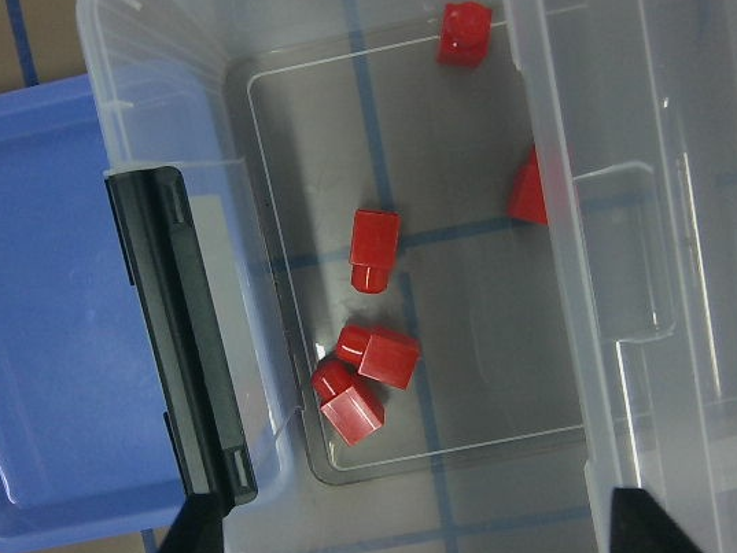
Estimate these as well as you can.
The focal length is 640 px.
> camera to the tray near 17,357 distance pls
48.5 centimetres
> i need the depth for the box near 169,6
33.0 centimetres
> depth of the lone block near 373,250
43.0 centimetres
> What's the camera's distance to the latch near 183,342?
30.6 centimetres
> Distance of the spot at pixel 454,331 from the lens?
47.7 centimetres
